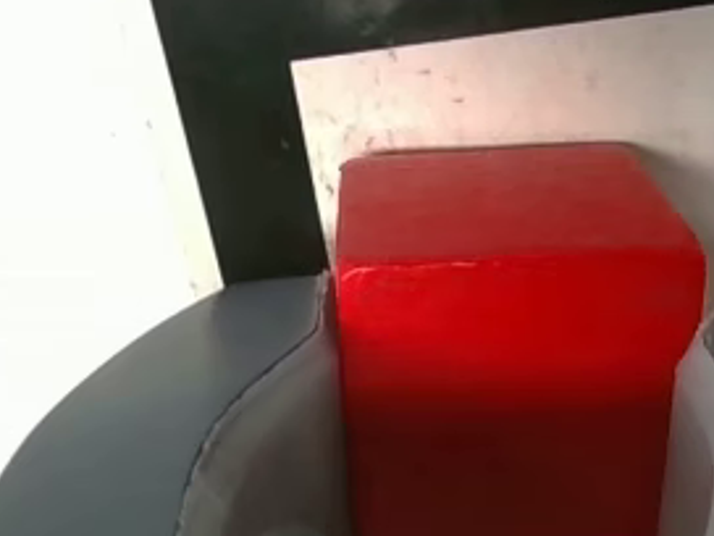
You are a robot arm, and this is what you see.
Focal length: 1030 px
Give a pixel on a red cube, and its distance along the optical axis in mm.
Answer: (507, 342), 112 millimeters
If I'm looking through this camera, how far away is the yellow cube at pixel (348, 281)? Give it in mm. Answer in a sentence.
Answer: I'd need a view that shows the yellow cube, and this one doesn't.
In this picture, how far from the camera is the point at (269, 195)? Give it in mm. Tell me briefly.
Answer: About 161 millimeters from the camera.
